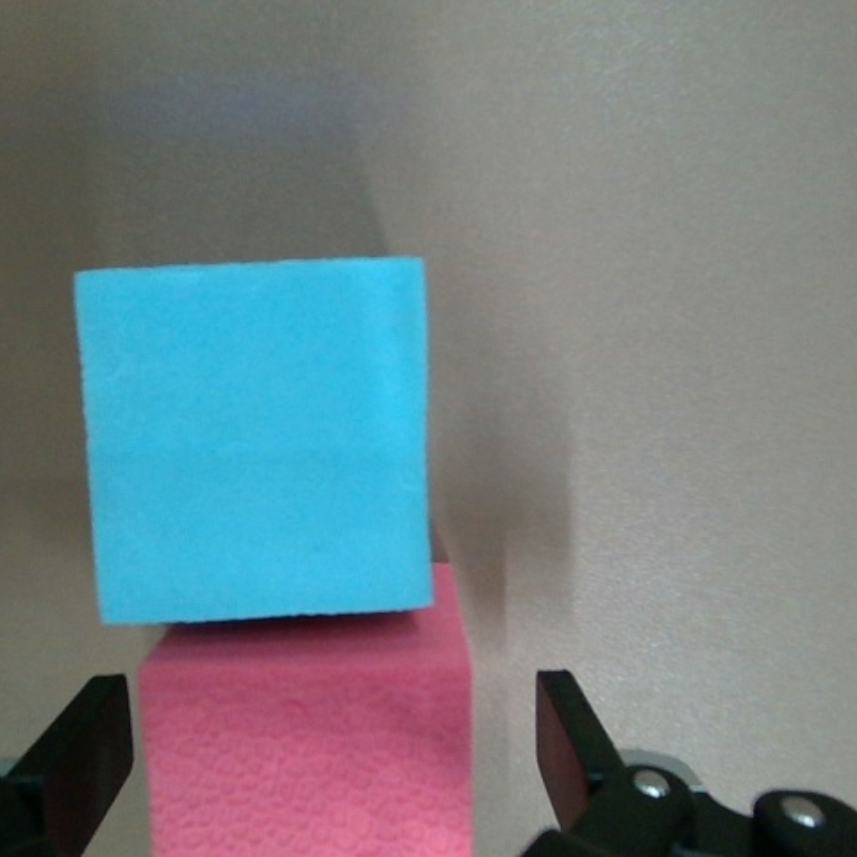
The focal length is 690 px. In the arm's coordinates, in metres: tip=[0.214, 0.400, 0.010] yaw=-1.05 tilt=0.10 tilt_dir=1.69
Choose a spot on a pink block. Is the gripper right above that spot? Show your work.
Pink block: pixel (302, 736)
Where the gripper would land: (335, 682)
Gap right in the image ≈ 0.002 m
Gap up in the image ≈ 0.011 m, after correcting for the viewing angle (in raw pixels, the point is below the landing spot)
Image right, in the arm's axes = (cos(yaw), sin(yaw)) = (cos(-1.05), sin(-1.05)) = (0.498, -0.867)
Image up, in the arm's axes = (-sin(yaw), cos(yaw)) = (0.867, 0.498)
Move = gap right × image right + gap up × image up = 0.002 × (0.498, -0.867) + 0.011 × (0.867, 0.498) = (0.011, 0.004) m
New position = tip + move = (0.214, 0.400) + (0.011, 0.004) = (0.225, 0.404) m
Length of the move = √(0.011² + 0.004²) = 0.012 m
Lined up (within 0.02 m)? 0.012 < 0.02, so yes
